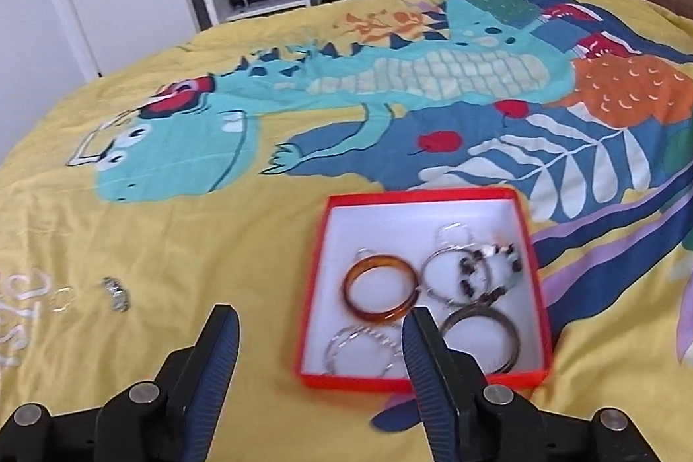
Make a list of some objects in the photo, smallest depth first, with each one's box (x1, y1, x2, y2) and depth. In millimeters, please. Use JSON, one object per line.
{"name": "thin ring", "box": [440, 303, 521, 375], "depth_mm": 337}
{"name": "thin ring", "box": [324, 325, 402, 378], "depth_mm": 355}
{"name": "silver bracelet", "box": [419, 247, 492, 308], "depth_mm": 381}
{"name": "amber brown bangle", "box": [341, 254, 419, 325], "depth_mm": 401}
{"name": "red and white box", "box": [296, 188, 553, 393], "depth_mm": 428}

